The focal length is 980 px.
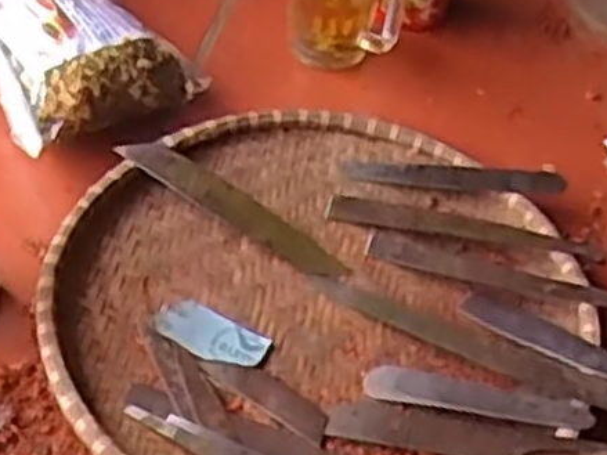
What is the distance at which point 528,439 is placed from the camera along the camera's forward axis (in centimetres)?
56.2

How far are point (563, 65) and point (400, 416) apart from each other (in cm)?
38.9

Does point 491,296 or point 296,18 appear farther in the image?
point 296,18

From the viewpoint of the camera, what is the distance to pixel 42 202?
27.49 inches

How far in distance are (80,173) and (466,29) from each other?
15.10 inches

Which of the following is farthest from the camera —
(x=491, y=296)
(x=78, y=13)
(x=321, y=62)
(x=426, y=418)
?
(x=321, y=62)

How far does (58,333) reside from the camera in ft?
1.897

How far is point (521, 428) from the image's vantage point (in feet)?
1.868

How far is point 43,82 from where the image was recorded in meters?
0.688

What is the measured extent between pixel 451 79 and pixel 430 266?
213 millimetres

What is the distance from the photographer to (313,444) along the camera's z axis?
568 millimetres

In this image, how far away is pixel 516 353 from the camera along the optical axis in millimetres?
610

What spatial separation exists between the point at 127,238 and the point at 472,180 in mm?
247

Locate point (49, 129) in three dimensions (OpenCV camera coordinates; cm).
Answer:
(-17.7, -6.8, 67.8)

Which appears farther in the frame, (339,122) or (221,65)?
(221,65)

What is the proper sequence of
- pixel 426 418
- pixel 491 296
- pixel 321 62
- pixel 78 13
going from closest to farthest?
pixel 426 418 < pixel 491 296 < pixel 78 13 < pixel 321 62

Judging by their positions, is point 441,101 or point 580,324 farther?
point 441,101

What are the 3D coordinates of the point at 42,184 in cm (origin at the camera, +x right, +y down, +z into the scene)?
(-19.0, -3.1, 70.8)

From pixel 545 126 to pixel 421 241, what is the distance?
17.4 cm

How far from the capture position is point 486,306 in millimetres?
648

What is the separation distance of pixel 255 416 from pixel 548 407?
0.560 ft

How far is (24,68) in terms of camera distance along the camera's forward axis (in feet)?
2.300

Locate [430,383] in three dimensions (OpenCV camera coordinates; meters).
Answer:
(0.077, 0.095, 0.599)
